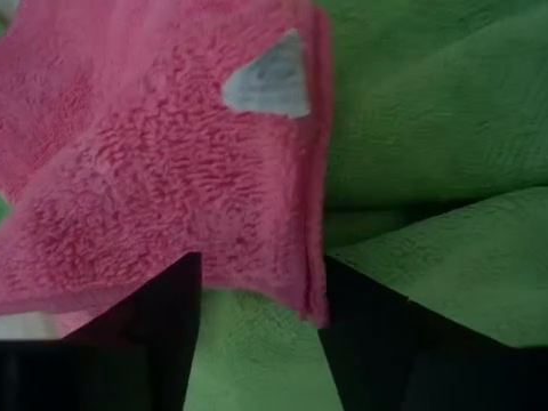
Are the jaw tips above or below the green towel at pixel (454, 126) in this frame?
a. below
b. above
a. below
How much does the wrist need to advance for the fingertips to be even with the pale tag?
0.6 centimetres
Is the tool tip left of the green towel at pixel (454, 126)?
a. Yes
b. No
a. Yes
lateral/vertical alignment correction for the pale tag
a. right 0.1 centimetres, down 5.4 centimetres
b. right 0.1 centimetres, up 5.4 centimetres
b. right 0.1 centimetres, up 5.4 centimetres
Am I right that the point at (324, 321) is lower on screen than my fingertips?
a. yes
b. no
a. yes
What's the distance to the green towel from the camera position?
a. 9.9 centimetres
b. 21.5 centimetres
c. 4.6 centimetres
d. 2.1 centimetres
a. 9.9 centimetres
